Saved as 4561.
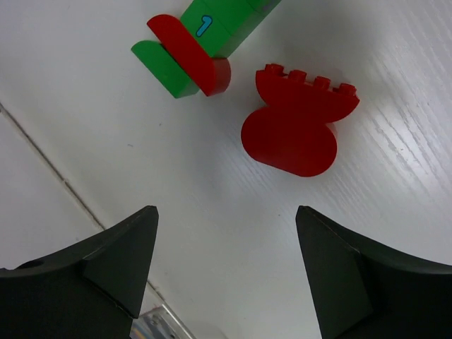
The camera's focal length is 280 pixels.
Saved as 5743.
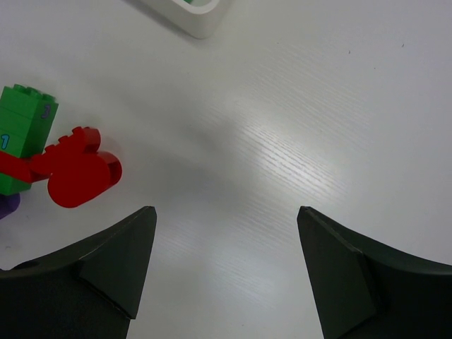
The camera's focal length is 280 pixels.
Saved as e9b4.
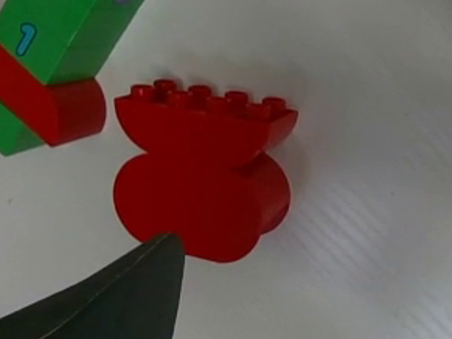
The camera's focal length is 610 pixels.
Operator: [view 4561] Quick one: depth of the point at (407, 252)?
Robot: It's roughly 20.9 centimetres from the lens.
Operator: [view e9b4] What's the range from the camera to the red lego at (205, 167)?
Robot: It's 23.0 centimetres away.
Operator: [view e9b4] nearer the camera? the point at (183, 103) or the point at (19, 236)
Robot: I'd say the point at (183, 103).
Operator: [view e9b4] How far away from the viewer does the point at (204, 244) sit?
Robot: 23.8 centimetres.
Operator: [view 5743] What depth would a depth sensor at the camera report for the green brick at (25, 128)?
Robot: Roughly 25.0 centimetres from the viewpoint.
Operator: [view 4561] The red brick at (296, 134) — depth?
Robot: Around 17.5 centimetres.
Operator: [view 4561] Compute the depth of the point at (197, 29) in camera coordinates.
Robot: Roughly 17.3 centimetres from the viewpoint.
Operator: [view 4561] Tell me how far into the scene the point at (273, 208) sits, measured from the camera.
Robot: I'd say 23.4 centimetres.
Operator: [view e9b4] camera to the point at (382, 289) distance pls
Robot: Depth: 24.5 centimetres.
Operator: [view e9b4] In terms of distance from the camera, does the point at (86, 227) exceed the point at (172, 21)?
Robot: Yes.
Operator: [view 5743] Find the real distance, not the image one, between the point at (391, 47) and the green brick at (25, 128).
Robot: Roughly 35.8 centimetres.
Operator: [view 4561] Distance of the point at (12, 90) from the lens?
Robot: It's roughly 28.8 centimetres from the lens.
